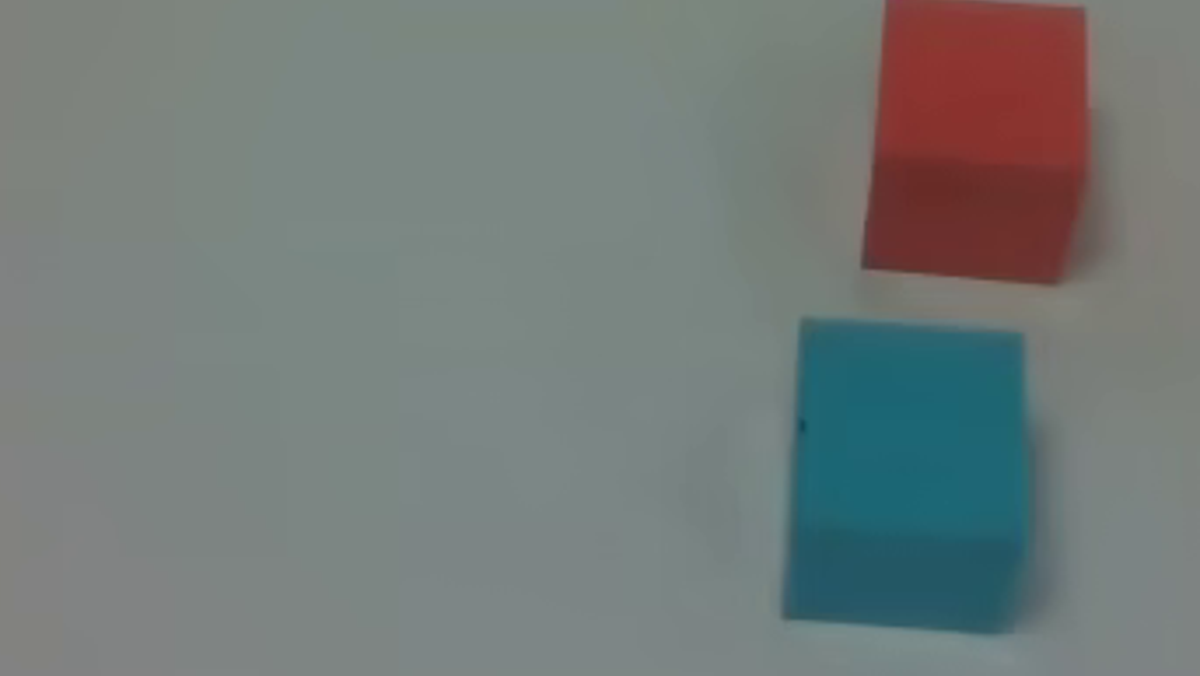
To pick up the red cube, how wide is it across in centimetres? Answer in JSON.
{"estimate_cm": 3.8}
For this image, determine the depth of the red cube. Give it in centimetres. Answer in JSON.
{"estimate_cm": 38.5}
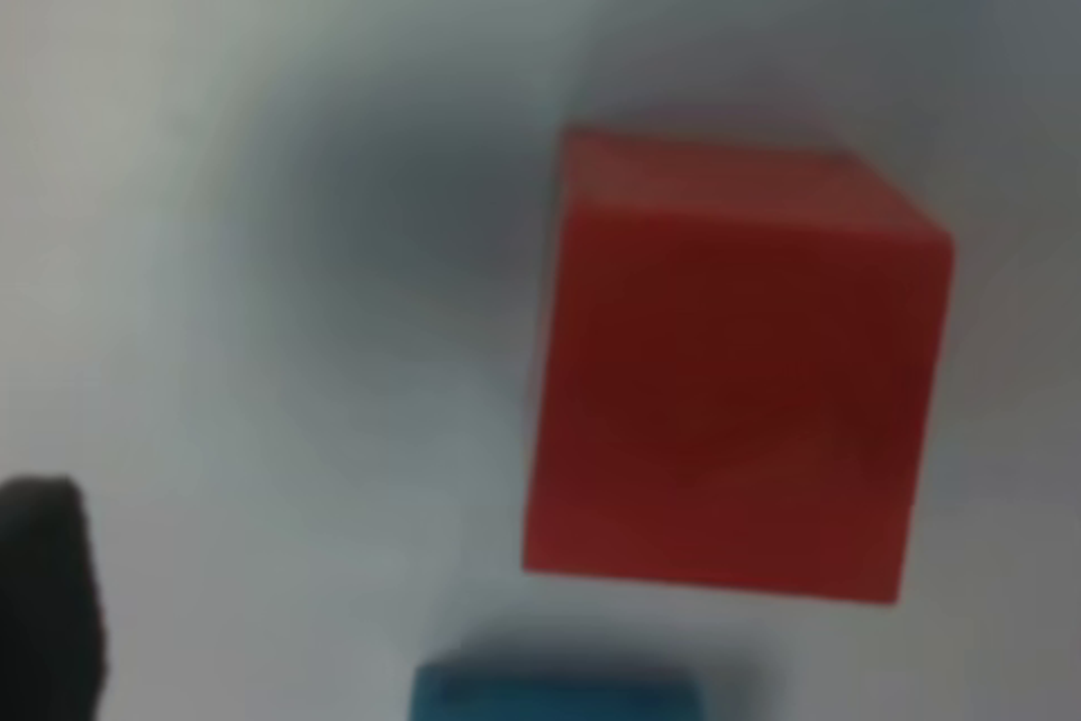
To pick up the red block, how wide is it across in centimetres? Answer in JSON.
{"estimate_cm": 3.6}
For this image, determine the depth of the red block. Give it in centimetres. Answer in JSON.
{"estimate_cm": 12.8}
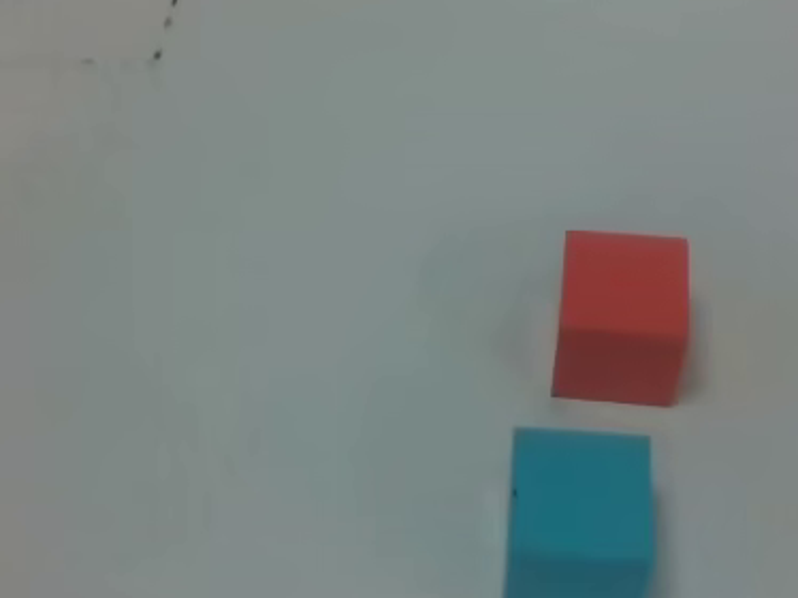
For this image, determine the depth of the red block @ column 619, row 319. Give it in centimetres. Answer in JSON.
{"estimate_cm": 38.5}
